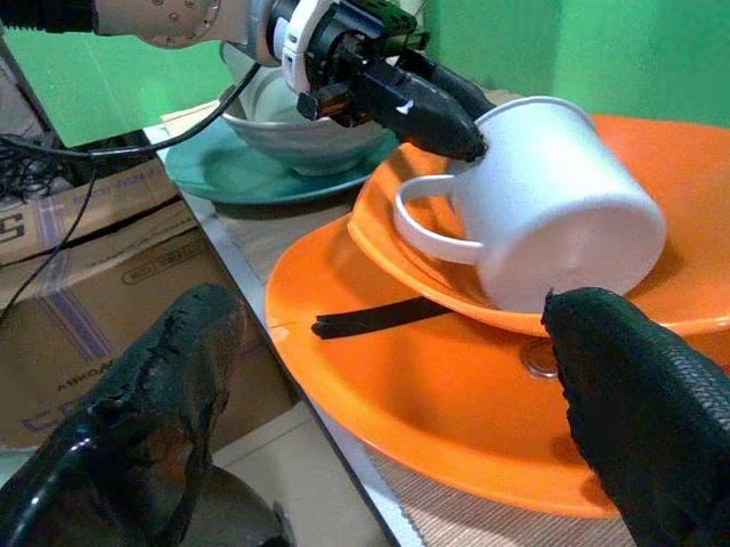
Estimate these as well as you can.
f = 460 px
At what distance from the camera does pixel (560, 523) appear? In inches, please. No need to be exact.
approx. 6 in
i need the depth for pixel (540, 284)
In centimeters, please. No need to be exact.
approx. 19 cm
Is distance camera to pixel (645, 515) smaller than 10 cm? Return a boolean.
true
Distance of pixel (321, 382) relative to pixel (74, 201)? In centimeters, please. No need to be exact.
approx. 78 cm
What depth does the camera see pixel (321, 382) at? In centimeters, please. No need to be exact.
approx. 20 cm
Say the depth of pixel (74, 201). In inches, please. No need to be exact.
approx. 31 in
